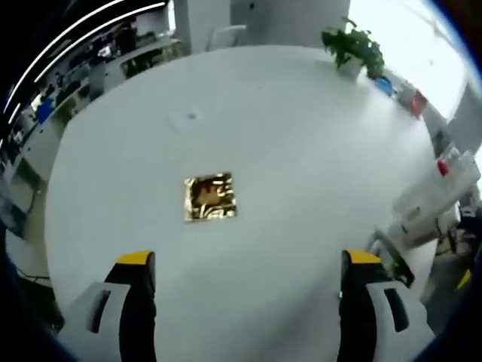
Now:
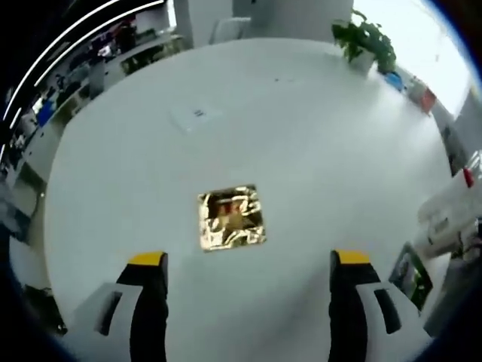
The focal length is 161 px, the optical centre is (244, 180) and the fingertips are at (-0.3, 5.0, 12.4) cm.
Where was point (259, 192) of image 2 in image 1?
[235, 179]
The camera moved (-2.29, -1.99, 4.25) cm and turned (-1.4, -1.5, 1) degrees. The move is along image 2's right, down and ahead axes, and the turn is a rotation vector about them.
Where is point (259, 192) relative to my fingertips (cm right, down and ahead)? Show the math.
Match in image 1: (235, 179)
Lens distortion: small
Corrected for the turn = (235, 179) rotated by (1.4, 1.5, -1) degrees = (239, 175)
Parallax in x = 239 − 259 = -20 px
Pixels from centre = 239 − 244 = -5 px
Depth = (focal length × move right − pixels from centre × move ahead) / parallax = (161 × (-2.29) − (-5) × 4.25) / (-20) = (-368.69 − (-21.25)) / (-20) = -347.44 / (-20) = 17.4 cm
Right of the camera = (x − centre x) × depth / focal length = (259 − 244) × 17.4 / 161 = 1.6 cm
Down from the camera = (y − centre y) × depth / focal length = (192 − 180) × 17.4 / 161 = 1.3 cm
From the fingertips = (right, down, depth) − fingertips = (1.6, 1.3, 17.4) − (-0.3, 5.0, 12.4) = (1.9, -3.7, 5.0) cm
Between the fingers? no
